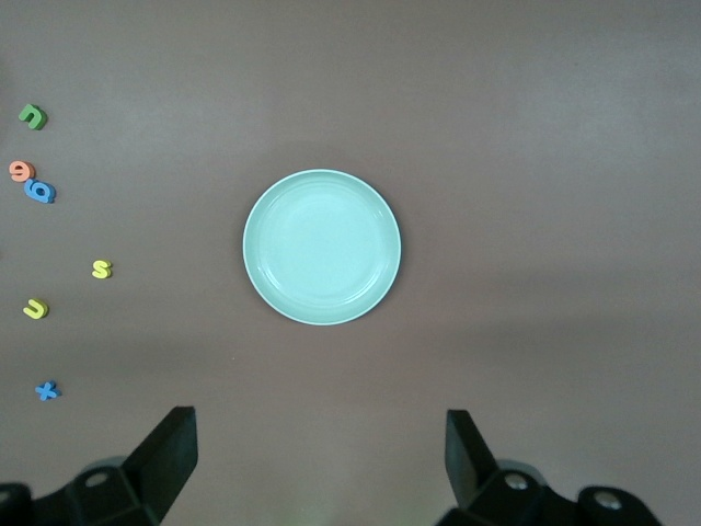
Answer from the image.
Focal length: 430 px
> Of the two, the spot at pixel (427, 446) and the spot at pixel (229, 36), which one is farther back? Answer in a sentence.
Between the spot at pixel (427, 446) and the spot at pixel (229, 36), the object deeper in the scene is the spot at pixel (427, 446).
